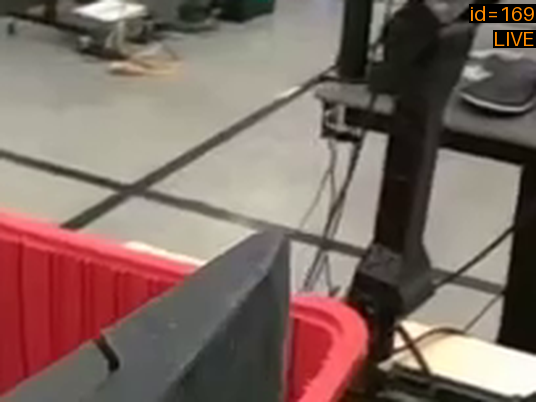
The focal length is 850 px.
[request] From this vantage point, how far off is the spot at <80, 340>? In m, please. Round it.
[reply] 0.8
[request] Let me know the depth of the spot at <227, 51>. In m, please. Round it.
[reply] 4.5
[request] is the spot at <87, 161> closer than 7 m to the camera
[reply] yes
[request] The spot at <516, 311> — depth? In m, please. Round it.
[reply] 1.3
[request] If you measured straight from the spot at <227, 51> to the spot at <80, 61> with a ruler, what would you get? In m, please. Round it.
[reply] 0.7
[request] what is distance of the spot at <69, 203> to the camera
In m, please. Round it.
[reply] 3.0
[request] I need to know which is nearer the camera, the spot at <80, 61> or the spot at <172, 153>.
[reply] spot at <172, 153>
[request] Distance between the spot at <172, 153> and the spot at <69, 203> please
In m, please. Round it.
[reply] 0.5
